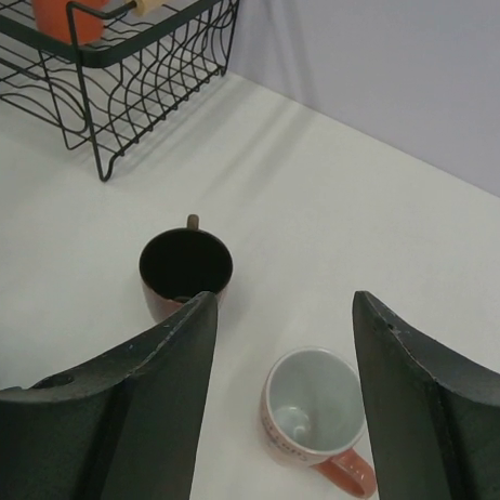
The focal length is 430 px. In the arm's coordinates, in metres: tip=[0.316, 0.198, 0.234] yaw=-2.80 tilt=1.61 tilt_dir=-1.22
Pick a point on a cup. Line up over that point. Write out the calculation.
Cup: pixel (311, 405)
Spot straight below the gripper: (220, 467)
Gap right in the image ≈ 0.064 m
Gap up in the image ≈ 0.043 m
Image right, in the arm's axes = (cos(yaw), sin(yaw)) = (cos(-2.80), sin(-2.80)) = (-0.942, -0.335)
Image up, in the arm's axes = (-sin(yaw), cos(yaw)) = (0.335, -0.942)
Move = gap right * image right + gap up * image up = 0.064 * (-0.942, -0.335) + 0.043 * (0.335, -0.942) = (-0.046, -0.062) m
Target = tip + move = (0.316, 0.198) + (-0.046, -0.062) = (0.270, 0.136) m
Distance to move = sqrt((-0.046)^2 + (-0.062)^2) = 0.077 m
Lined up to begin with (within 0.02 m)? 0.077 >= 0.02, so no
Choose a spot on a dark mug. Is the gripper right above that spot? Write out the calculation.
Dark mug: pixel (185, 262)
Spot straight below the gripper: (220, 467)
Gap right in the image ≈ -0.050 m
Gap up in the image ≈ 0.135 m
Image right, in the arm's axes = (cos(yaw), sin(yaw)) = (cos(-2.80), sin(-2.80)) = (-0.942, -0.335)
Image up, in the arm's axes = (-sin(yaw), cos(yaw)) = (0.335, -0.942)
Move = gap right * image right + gap up * image up = -0.050 * (-0.942, -0.335) + 0.135 * (0.335, -0.942) = (0.092, -0.110) m
Target = tip + move = (0.316, 0.198) + (0.092, -0.110) = (0.408, 0.088) m
Distance to move = sqrt(0.092^2 + (-0.110)^2) = 0.143 m
Lined up (within 0.02 m)? 0.143 >= 0.02, so no
